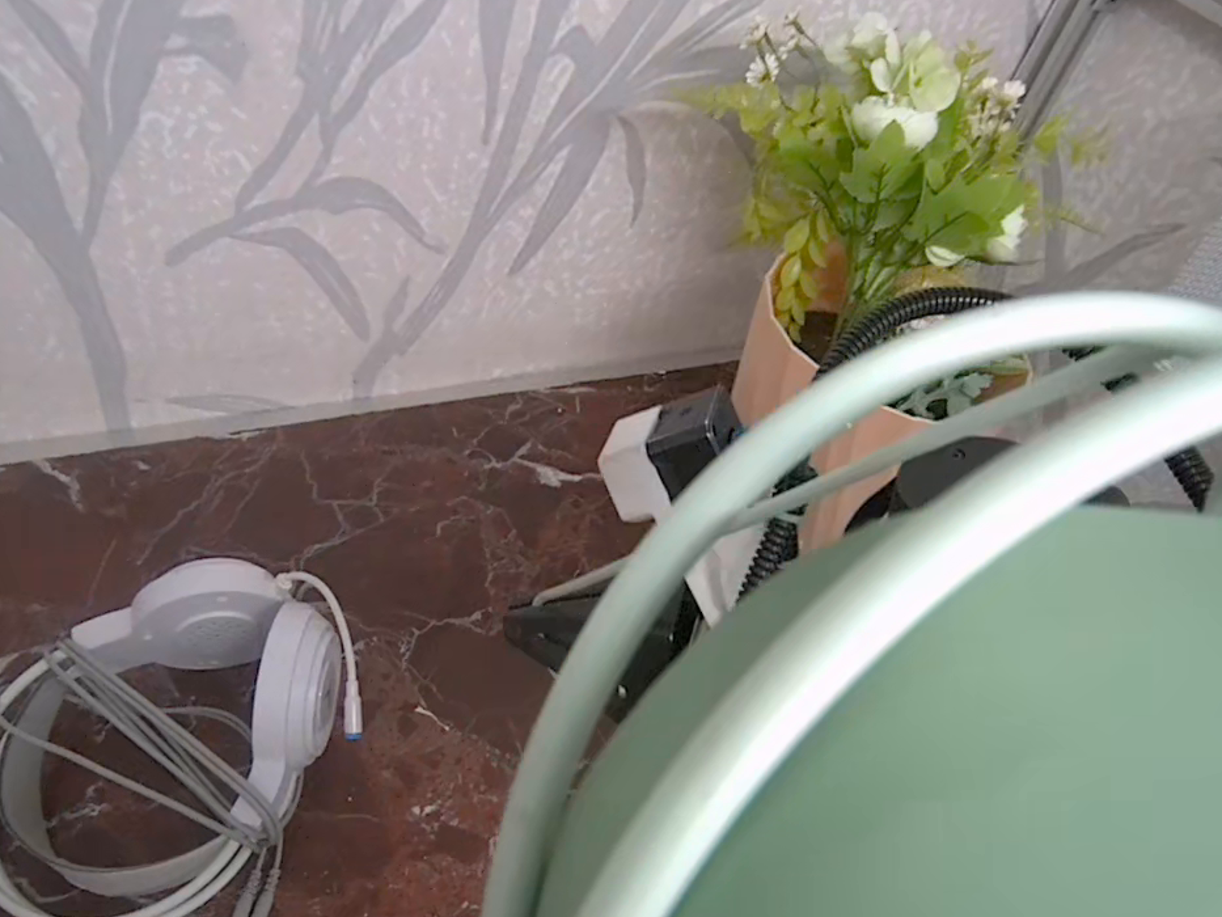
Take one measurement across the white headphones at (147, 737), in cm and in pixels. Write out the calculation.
True span: about 18.0 cm
Edges: (20, 673), (291, 811)
Apparent span = sqrt((291 - 20)^2 + (811 - 673)^2) = 304 px
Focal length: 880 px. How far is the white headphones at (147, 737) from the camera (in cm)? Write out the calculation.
Depth = focal length * true span / apparent span = 880 * 18.0 / 304 = 52.1 cm
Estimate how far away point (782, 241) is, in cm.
65.7
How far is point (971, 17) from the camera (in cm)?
74.8
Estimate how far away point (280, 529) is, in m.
0.676
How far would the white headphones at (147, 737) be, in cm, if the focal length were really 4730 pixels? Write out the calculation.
Depth = focal length * true span / apparent span = 4730 * 18.0 / 304 = 280.1 cm
